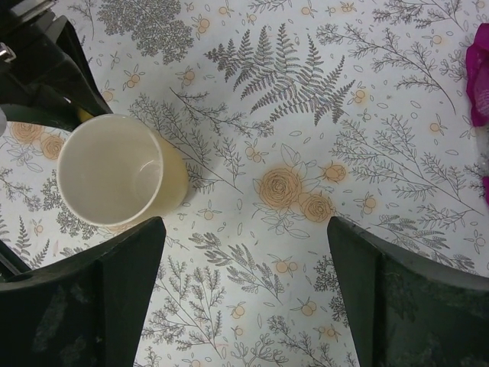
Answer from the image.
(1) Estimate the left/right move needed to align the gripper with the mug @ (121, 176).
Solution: Lining my fingers up with the mug @ (121, 176) takes a sideways move of 11.9cm to the left.
